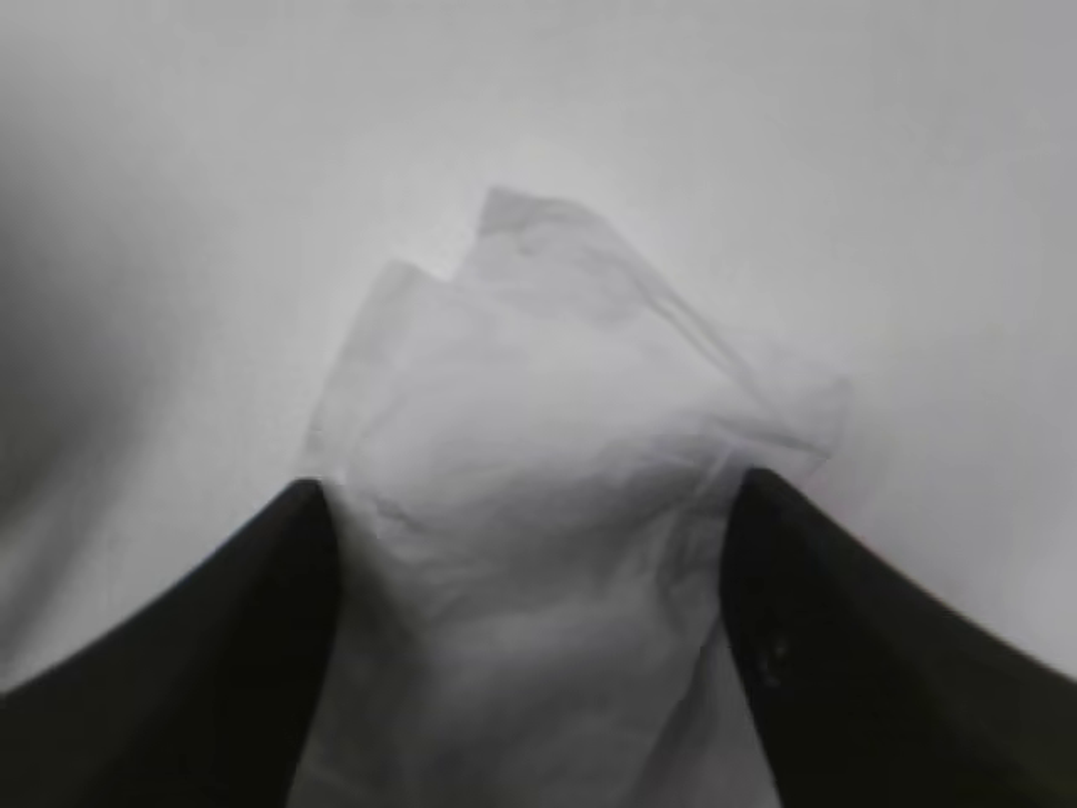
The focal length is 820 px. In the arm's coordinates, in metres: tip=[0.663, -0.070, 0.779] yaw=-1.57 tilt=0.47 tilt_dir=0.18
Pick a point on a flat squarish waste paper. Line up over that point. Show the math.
Flat squarish waste paper: at (539, 489)
Spot straight below the gripper: (534, 546)
Offset right in the picture ≈ 0.001 m
Offset up in the picture ≈ 0.009 m
Picture right, in the arm's axes = (cos(yaw), sin(yaw)) = (cos(-1.57), sin(-1.57)) = (0.001, -1.000)
Picture up, in the arm's axes = (-sin(yaw), cos(yaw)) = (1.000, 0.001)
Move = offset right × picture right + offset up × picture up = 0.001 × (0.001, -1.000) + 0.009 × (1.000, 0.001) = (0.009, -0.001) m
Goal = tip + move = (0.663, -0.070) + (0.009, -0.001) = (0.672, -0.071) m
Length of the move = √(0.009² + (-0.001)²) = 0.009 m
Lined up before the move (within 0.02 m)? 0.009 < 0.02, so yes
